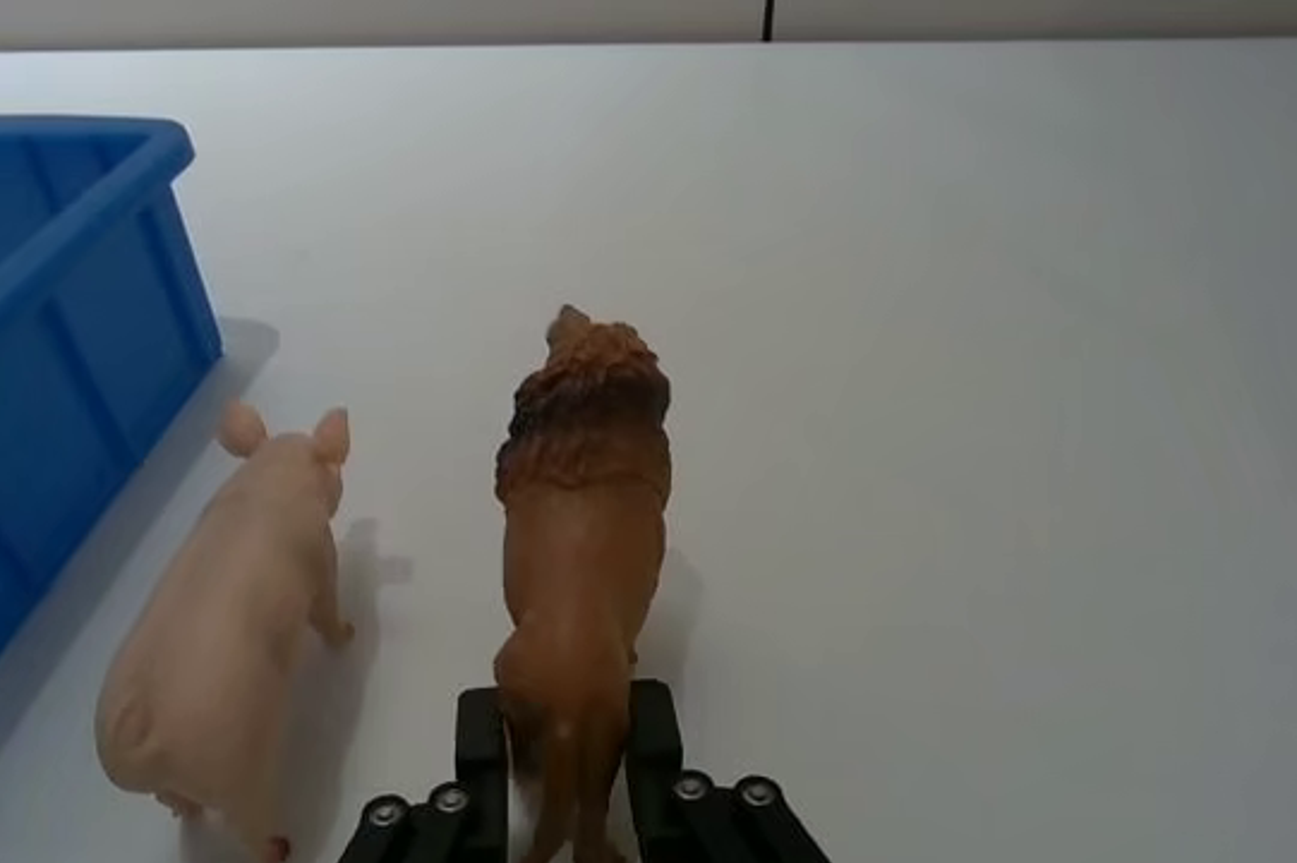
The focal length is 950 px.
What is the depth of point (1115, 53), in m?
0.44
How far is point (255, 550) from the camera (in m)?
0.17
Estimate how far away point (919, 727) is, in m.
0.19
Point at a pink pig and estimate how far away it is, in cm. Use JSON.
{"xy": [192, 698], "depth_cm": 15.1}
